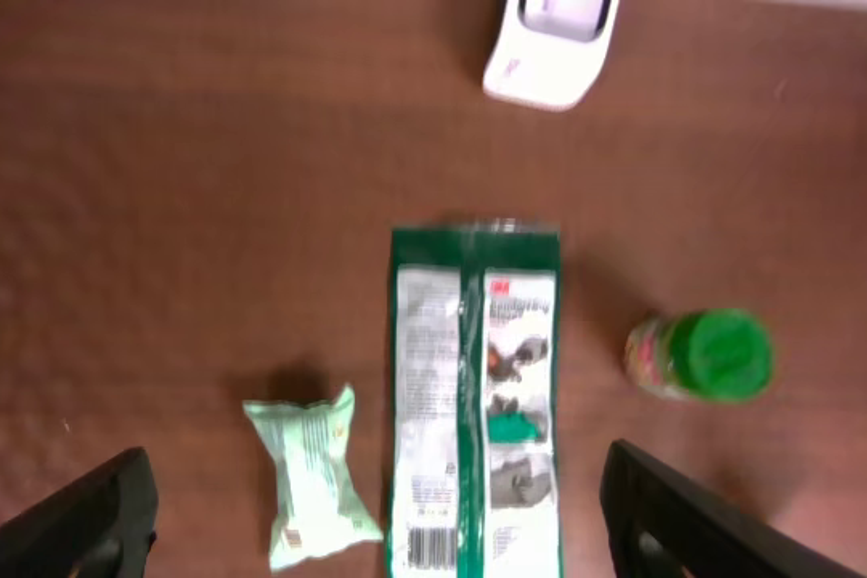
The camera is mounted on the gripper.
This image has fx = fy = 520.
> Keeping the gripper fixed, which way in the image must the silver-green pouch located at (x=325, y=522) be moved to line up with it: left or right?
right
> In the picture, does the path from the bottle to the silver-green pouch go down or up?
down
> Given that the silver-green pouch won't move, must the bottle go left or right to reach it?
left
